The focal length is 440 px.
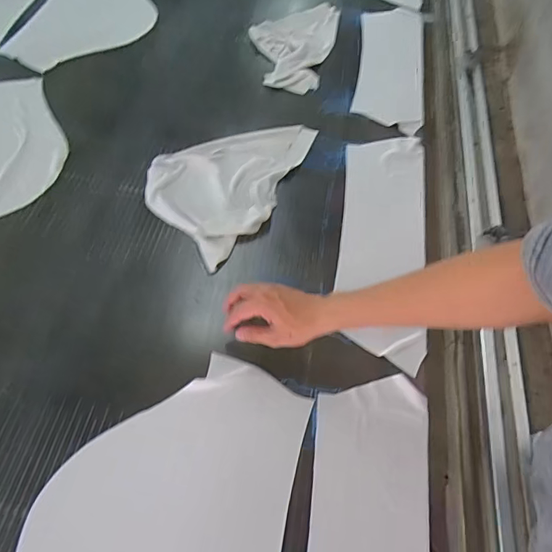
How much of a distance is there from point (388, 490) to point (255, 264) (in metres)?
0.370

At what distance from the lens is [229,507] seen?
0.549 m

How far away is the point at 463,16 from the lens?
3.682 ft

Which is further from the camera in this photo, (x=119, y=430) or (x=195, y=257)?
(x=195, y=257)

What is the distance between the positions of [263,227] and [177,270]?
0.158 metres

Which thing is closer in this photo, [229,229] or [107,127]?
[229,229]

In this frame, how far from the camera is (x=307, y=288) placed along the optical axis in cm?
70.6

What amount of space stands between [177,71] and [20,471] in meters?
0.780

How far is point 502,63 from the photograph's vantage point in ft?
7.987

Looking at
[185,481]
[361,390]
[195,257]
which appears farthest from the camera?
[195,257]

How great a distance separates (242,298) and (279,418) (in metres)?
0.168

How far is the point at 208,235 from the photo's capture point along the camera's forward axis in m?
0.717

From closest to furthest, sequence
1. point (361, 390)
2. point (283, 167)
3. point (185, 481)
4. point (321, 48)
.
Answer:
point (185, 481), point (361, 390), point (283, 167), point (321, 48)

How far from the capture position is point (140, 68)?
2.957ft

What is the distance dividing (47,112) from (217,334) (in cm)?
57.0

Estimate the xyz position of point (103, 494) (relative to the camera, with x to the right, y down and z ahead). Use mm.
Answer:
(-207, 261, 530)

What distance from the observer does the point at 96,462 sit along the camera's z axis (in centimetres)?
53.7

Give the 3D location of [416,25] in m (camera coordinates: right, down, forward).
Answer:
(0.372, -0.666, 1.173)

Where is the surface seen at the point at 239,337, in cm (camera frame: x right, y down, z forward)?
(-5.0, 8.3, 60.0)

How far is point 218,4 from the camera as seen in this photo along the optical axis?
111.7 centimetres

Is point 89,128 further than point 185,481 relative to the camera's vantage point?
Yes

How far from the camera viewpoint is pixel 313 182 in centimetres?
80.6

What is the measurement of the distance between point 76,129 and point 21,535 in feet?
2.204
